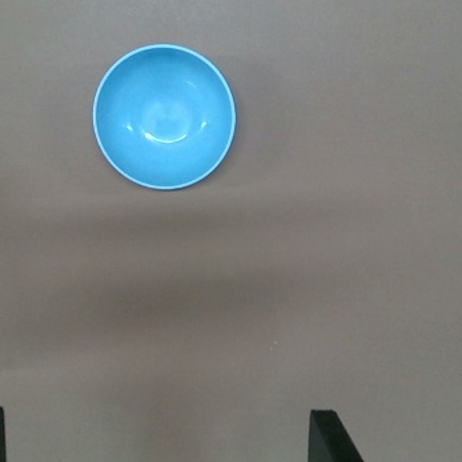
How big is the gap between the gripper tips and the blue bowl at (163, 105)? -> 40.5 centimeters.
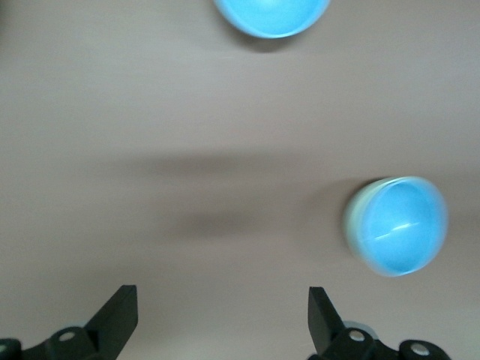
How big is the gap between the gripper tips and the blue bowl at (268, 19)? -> 33.2 centimeters.
